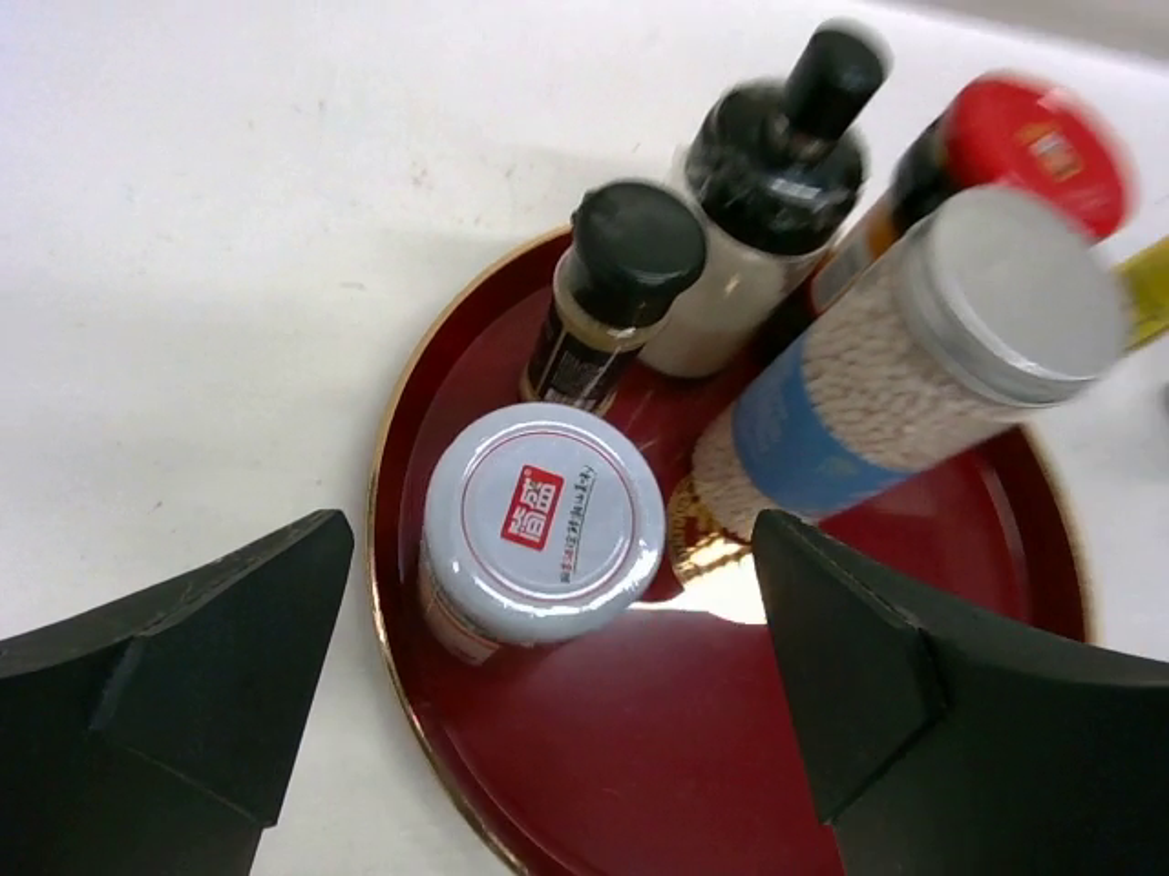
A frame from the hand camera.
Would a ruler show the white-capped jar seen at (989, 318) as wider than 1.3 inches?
Yes
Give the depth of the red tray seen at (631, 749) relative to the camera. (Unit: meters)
0.25 meters
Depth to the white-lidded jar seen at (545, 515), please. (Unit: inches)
7 inches
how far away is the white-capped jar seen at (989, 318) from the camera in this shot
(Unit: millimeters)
167 millimeters
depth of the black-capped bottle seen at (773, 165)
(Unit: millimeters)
223 millimeters
